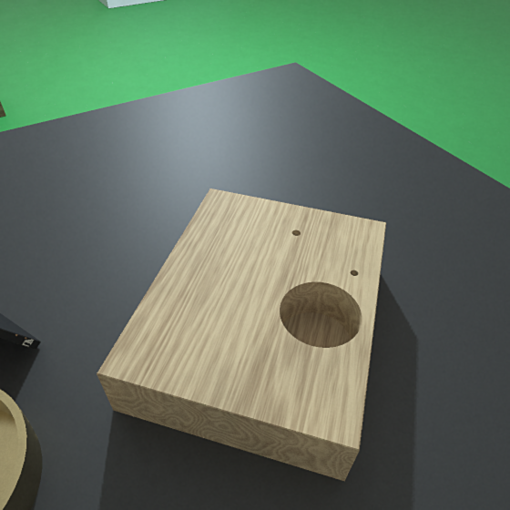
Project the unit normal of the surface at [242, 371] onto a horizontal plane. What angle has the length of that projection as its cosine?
90°
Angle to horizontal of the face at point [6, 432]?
0°
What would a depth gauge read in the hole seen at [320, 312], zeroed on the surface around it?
3.4 centimeters
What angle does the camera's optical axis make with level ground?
45°
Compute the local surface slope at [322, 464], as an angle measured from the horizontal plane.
90°
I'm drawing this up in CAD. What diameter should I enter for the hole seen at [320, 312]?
5.2 centimeters
